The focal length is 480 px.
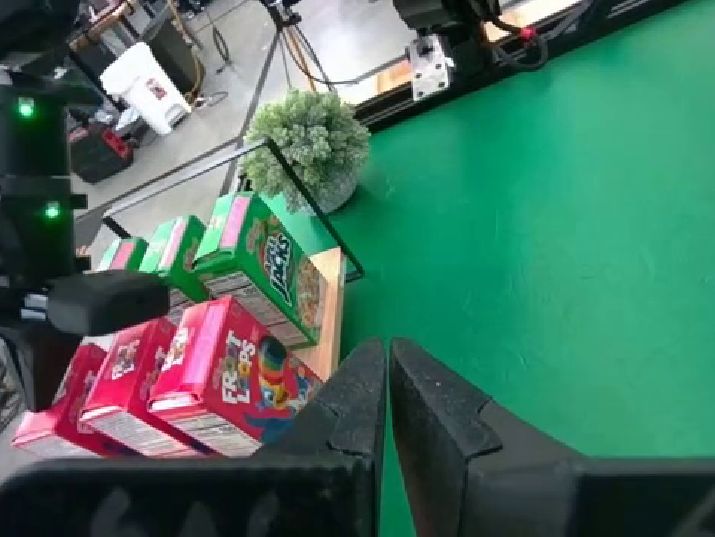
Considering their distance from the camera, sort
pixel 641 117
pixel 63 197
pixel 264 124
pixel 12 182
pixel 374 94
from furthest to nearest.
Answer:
pixel 374 94
pixel 264 124
pixel 641 117
pixel 63 197
pixel 12 182

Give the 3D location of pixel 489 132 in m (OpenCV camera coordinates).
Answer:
(0.149, -0.155, 0.555)

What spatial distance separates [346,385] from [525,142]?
19.54 inches

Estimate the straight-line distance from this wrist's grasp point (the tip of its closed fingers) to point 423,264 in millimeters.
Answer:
368

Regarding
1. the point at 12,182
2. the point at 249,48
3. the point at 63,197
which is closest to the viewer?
the point at 12,182

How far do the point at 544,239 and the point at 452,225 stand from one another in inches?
3.72

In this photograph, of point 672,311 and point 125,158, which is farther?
point 125,158

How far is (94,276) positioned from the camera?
0.277 m

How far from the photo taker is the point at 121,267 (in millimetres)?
400

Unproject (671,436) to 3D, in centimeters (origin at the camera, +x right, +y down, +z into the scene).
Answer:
(18.7, 10.0, 29.0)

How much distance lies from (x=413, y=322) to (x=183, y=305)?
0.197 m

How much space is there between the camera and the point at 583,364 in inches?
13.41

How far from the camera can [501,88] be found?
1.958 feet

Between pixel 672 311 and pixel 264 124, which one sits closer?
pixel 672 311

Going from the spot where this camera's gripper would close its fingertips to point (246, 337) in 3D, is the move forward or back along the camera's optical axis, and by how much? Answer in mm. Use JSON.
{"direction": "forward", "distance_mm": 198}

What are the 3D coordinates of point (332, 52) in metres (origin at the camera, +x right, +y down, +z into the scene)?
(-0.166, -1.423, 3.188)

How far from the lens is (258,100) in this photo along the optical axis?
3.255m

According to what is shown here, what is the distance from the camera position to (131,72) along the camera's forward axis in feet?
11.343

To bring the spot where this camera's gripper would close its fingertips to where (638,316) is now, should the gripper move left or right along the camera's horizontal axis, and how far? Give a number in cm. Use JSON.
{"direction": "right", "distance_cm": 19.1}

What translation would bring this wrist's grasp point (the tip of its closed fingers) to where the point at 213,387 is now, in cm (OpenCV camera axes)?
(-8.8, 4.7, 16.0)

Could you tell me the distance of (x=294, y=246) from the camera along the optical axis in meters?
0.413

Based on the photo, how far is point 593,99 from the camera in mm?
509

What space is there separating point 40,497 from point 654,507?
4.6cm

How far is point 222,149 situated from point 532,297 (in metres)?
2.922

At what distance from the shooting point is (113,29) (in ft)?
12.620

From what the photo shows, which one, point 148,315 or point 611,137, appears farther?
point 611,137

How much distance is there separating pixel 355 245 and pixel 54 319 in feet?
1.082
